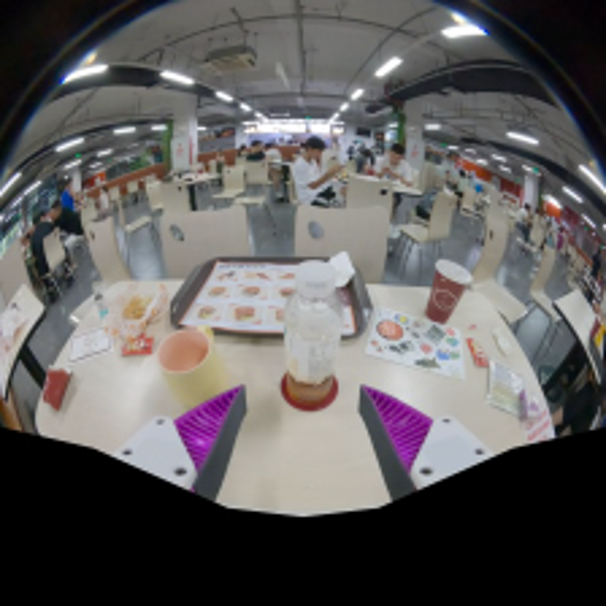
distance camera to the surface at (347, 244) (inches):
32.0
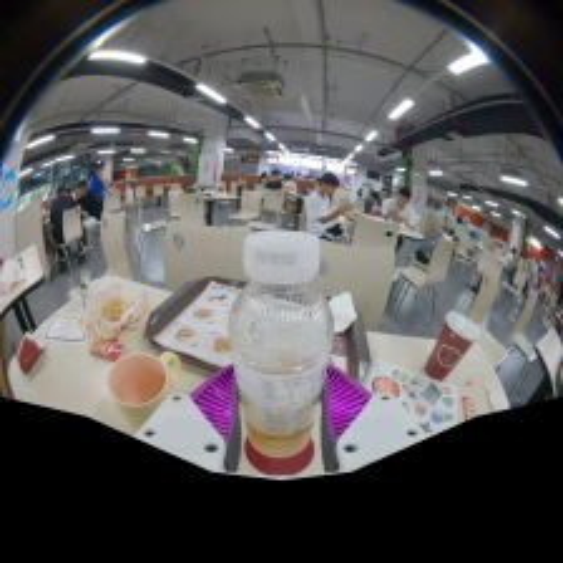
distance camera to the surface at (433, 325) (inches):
80.2
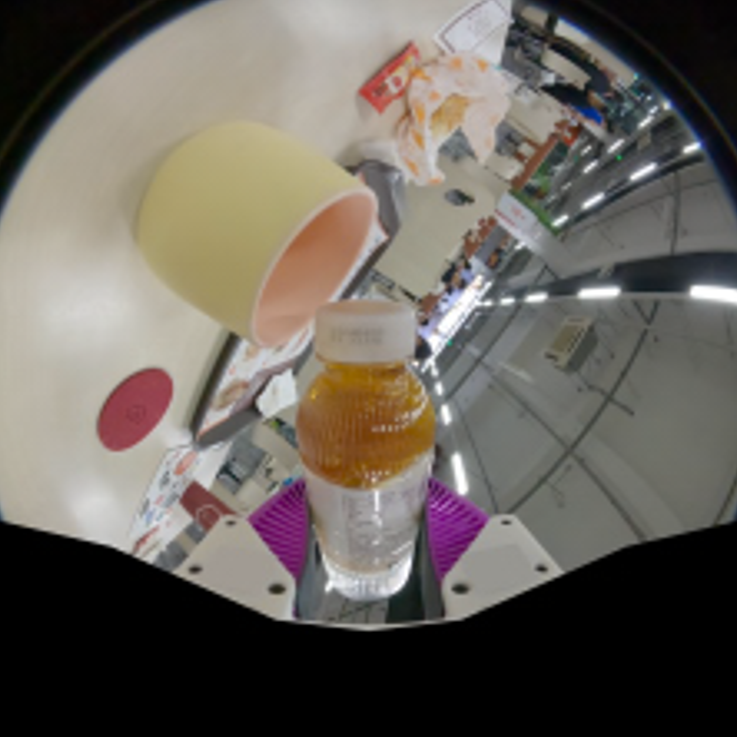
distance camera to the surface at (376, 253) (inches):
19.6
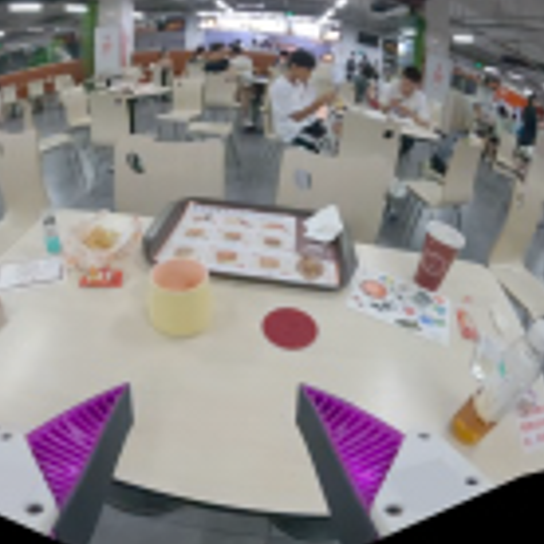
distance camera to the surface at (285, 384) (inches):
18.2
